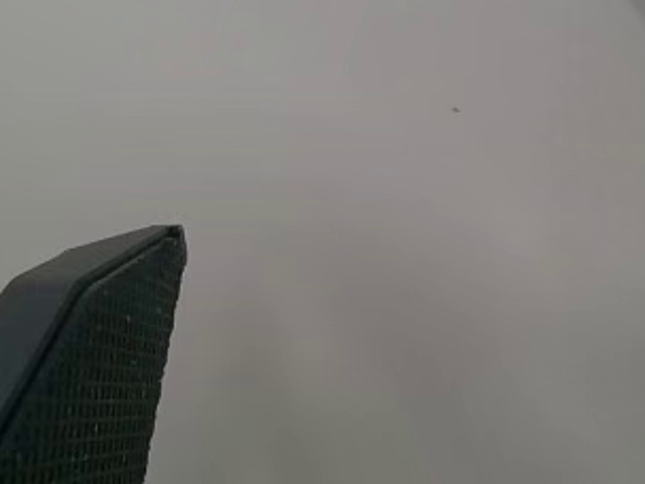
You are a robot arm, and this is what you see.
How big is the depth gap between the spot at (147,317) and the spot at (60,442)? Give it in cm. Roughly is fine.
~2 cm
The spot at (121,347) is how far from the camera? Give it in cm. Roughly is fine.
~8 cm
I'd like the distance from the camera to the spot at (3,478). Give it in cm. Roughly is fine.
~6 cm
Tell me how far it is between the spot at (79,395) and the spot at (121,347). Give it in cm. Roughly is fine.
~1 cm
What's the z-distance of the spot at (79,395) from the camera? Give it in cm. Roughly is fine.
~7 cm
